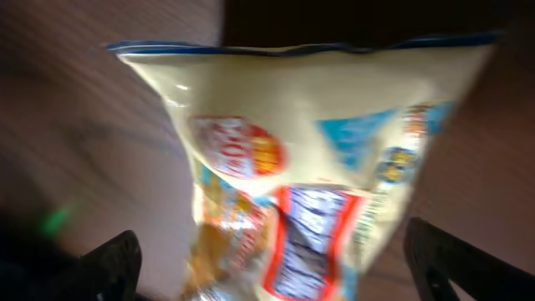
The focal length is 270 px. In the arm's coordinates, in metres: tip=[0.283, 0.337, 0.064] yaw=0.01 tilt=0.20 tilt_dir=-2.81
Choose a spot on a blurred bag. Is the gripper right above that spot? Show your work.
Blurred bag: pixel (309, 150)
Where the gripper would land: (283, 174)
Error right in the image ≈ 0.012 m
Error up in the image ≈ 0.015 m
Image right, in the arm's axes = (cos(yaw), sin(yaw)) = (cos(0.01), sin(0.01)) = (1.000, 0.010)
Image up, in the arm's axes = (-sin(yaw), cos(yaw)) = (-0.010, 1.000)
Move = error right · image right + error up · image up = 0.012 · (1.000, 0.010) + 0.015 · (-0.010, 1.000) = (0.012, 0.015) m
New position = tip + move = (0.283, 0.337) + (0.012, 0.015) = (0.295, 0.352) m
Length of the move = √(0.012² + 0.015²) = 0.019 m
Lined up (within 0.02 m)? 0.019 < 0.02, so yes
